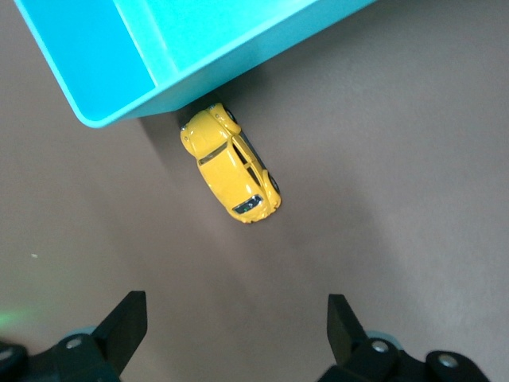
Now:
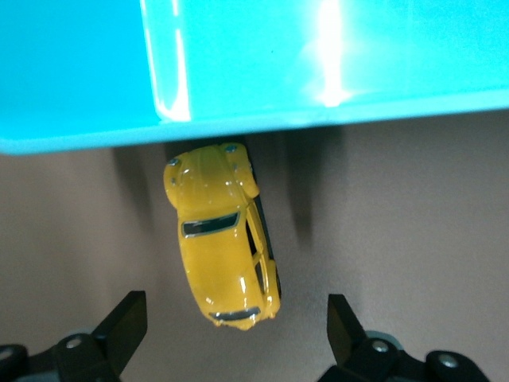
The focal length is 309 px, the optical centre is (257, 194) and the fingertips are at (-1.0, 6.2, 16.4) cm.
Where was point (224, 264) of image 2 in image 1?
[227, 172]
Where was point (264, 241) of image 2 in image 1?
[253, 156]
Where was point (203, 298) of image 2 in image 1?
[224, 198]
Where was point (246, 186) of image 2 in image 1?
[228, 125]
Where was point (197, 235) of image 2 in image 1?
[207, 162]
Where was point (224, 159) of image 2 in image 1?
[210, 114]
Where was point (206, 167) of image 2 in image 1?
[201, 123]
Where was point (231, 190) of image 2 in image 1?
[219, 130]
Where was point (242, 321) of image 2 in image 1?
[256, 209]
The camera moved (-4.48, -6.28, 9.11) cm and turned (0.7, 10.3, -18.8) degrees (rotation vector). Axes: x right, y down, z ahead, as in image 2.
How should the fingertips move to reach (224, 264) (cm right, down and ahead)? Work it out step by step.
Match in image 1: (227, 172)
Lens distortion: small
Corrected for the turn = (227, 172) rotated by (-0.7, -10.3, 18.8) degrees = (179, 157)
Shift in y = 157 - 264 = -107 px
Pixels from centre = 157 - 194 = -37 px
Depth = (focal length · move down - pixels from centre · move ahead) / shift = (309 · (-6.28) - (-37) · 9.11) / (-107) = (-1940.52 - (-337.07)) / (-107) = -1603.45 / (-107) = 15.0 cm
Right of the camera = (x - centre x) · depth / focal length = (224 - 257) · 15.0 / 309 = -1.6 cm
Down from the camera = (y - centre y) · depth / focal length = (264 - 194) · 15.0 / 309 = 3.4 cm
From the fingertips = (right, down, depth) - fingertips = (-1.6, 3.4, 15.0) - (-1.0, 6.2, 16.4) = (-0.6, -2.8, -1.4) cm
Would the fingertips close on that exact spot? no
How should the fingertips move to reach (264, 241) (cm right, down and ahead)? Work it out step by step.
Match in image 1: (253, 156)
Lens distortion: small
Corrected for the turn = (253, 156) rotated by (-0.7, -10.3, 18.8) degrees = (210, 151)
Shift in y = 151 - 241 = -90 px
Pixels from centre = 151 - 194 = -43 px
Depth = (focal length · move down - pixels from centre · move ahead) / shift = (309 · (-6.28) - (-43) · 9.11) / (-90) = (-1940.52 - (-391.73)) / (-90) = -1548.79 / (-90) = 17.2 cm
Right of the camera = (x - centre x) · depth / focal length = (264 - 257) · 17.2 / 309 = 0.4 cm
Down from the camera = (y - centre y) · depth / focal length = (241 - 194) · 17.2 / 309 = 2.6 cm
From the fingertips = (right, down, depth) - fingertips = (0.4, 2.6, 17.2) - (-1.0, 6.2, 16.4) = (1.4, -3.6, 0.8) cm
Would the fingertips close on that exact spot? no
